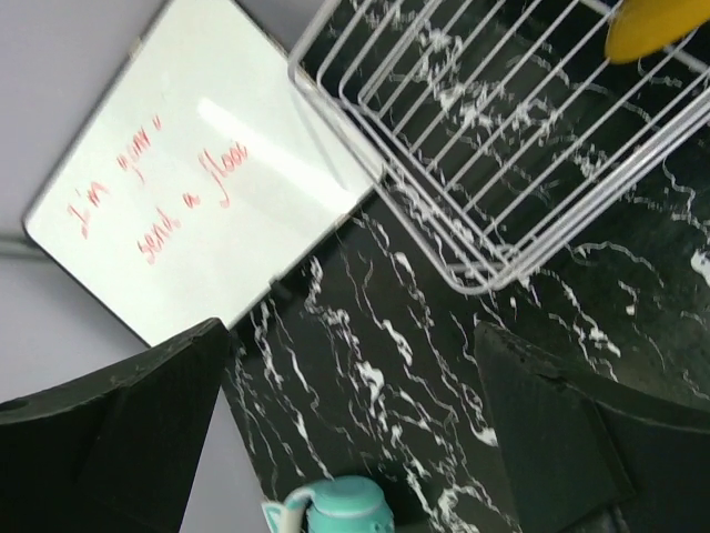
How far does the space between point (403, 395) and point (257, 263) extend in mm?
235

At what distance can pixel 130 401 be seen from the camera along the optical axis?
0.276 ft

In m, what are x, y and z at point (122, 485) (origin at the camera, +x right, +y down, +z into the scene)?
(-0.045, 0.041, 0.082)

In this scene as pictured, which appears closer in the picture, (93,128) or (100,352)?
(93,128)

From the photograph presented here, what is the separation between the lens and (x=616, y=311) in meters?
0.34

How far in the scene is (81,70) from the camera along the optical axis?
18.60 inches

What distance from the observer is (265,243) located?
1.716 feet

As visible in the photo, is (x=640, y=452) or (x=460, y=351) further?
(x=460, y=351)

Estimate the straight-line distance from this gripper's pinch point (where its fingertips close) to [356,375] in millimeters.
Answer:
349

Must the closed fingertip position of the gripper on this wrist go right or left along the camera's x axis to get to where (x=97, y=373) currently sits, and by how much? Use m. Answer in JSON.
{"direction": "left", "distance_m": 0.053}

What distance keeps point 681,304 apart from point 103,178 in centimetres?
60.7

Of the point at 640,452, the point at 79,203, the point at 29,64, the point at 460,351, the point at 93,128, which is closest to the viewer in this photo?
the point at 640,452

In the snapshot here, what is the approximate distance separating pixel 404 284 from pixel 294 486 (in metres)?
0.29

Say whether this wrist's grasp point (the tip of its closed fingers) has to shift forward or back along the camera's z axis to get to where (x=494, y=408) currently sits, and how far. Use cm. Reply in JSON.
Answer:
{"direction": "back", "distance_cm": 2.2}

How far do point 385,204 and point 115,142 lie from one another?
13.04 inches

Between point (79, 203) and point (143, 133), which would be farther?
point (79, 203)

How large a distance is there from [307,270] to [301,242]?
44 millimetres

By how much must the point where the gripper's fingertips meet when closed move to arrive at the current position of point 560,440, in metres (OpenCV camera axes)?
(0.043, 0.015, -0.062)

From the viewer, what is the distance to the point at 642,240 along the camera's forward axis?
0.33 metres

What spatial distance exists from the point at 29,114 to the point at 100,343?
0.29m

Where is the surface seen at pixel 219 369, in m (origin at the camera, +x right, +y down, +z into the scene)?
(-0.045, 0.032, 0.141)

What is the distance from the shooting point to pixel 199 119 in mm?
488

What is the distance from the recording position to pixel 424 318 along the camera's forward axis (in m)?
0.44

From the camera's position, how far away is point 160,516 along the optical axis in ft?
0.32

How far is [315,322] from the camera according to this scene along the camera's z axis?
0.53 metres

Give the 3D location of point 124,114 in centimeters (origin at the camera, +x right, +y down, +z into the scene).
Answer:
(-27.0, -18.1, 49.9)

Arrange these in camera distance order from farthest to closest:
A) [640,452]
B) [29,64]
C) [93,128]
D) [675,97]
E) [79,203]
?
[79,203]
[93,128]
[29,64]
[675,97]
[640,452]
